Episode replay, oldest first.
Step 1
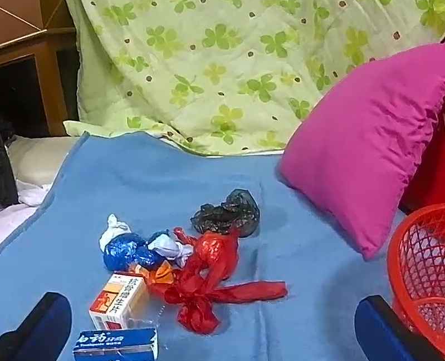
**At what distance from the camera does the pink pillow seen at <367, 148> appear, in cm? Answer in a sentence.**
Relative to the camera, the pink pillow seen at <367, 148> sits at a depth of 49.7 centimeters.

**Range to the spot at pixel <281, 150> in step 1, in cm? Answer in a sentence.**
Looking through the camera, the spot at pixel <281, 150> in step 1 is about 101.0 centimeters away.

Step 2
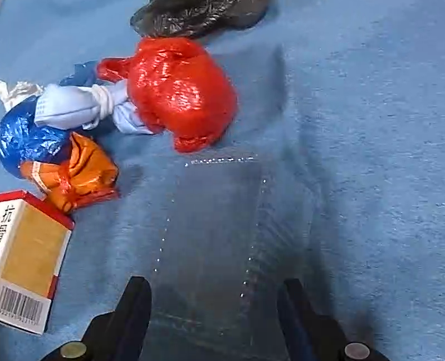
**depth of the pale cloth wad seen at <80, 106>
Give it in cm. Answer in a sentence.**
From the lens, the pale cloth wad seen at <80, 106> is about 18.8 centimeters away.

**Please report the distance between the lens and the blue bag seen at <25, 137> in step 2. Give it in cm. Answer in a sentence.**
From the lens, the blue bag seen at <25, 137> in step 2 is about 21.5 centimeters away.

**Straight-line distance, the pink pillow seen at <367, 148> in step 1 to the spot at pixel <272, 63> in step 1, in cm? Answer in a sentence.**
The pink pillow seen at <367, 148> in step 1 and the spot at pixel <272, 63> in step 1 sit about 68.3 centimeters from each other.

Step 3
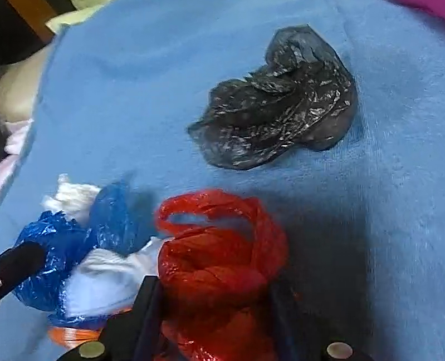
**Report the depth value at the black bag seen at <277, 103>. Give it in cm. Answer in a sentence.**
Relative to the camera, the black bag seen at <277, 103> sits at a depth of 19.4 centimeters.

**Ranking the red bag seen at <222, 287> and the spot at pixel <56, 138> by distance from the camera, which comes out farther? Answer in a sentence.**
Comparing how far the red bag seen at <222, 287> and the spot at pixel <56, 138> are from the camera, the farther is the spot at pixel <56, 138>.

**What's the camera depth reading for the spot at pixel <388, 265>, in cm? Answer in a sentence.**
Measured from the camera, the spot at pixel <388, 265> is 14.5 centimeters away.

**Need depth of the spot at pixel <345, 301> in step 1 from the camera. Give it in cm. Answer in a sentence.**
Looking through the camera, the spot at pixel <345, 301> in step 1 is about 41.2 centimeters away.

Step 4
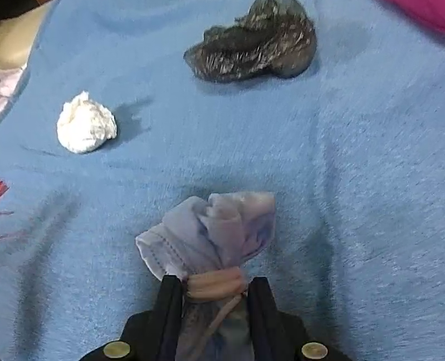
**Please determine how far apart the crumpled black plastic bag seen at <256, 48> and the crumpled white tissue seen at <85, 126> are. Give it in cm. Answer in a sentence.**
The crumpled black plastic bag seen at <256, 48> and the crumpled white tissue seen at <85, 126> sit about 17.3 centimeters from each other.

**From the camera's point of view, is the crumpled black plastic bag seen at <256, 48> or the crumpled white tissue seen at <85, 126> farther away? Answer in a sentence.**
Of the two, the crumpled white tissue seen at <85, 126> and the crumpled black plastic bag seen at <256, 48>, the farther is the crumpled white tissue.

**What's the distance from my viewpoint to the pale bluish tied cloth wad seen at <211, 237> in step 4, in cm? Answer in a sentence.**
The pale bluish tied cloth wad seen at <211, 237> in step 4 has a depth from the camera of 12.0 centimeters.

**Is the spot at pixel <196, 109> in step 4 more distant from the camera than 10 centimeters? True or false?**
true

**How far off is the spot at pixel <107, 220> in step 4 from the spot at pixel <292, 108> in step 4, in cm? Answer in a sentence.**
The straight-line distance between the spot at pixel <292, 108> in step 4 and the spot at pixel <107, 220> in step 4 is 16.4 centimeters.

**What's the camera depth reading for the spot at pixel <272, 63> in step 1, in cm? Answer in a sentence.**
Relative to the camera, the spot at pixel <272, 63> in step 1 sits at a depth of 108.6 centimeters.

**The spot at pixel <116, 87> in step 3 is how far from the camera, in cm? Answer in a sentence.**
Seen from the camera, the spot at pixel <116, 87> in step 3 lies at a depth of 45.2 centimeters.

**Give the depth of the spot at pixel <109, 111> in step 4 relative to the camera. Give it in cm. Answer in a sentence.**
Measured from the camera, the spot at pixel <109, 111> in step 4 is 33.2 centimeters away.

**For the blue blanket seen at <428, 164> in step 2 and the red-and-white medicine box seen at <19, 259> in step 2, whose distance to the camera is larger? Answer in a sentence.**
Comparing the red-and-white medicine box seen at <19, 259> in step 2 and the blue blanket seen at <428, 164> in step 2, the more distant object is the red-and-white medicine box.

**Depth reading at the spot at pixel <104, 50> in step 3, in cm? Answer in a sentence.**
The spot at pixel <104, 50> in step 3 lies at roughly 48.0 centimeters from the camera.

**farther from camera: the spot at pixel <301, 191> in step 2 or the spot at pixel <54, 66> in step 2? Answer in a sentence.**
Of the spot at pixel <301, 191> in step 2 and the spot at pixel <54, 66> in step 2, the one with the larger depth is the spot at pixel <54, 66> in step 2.

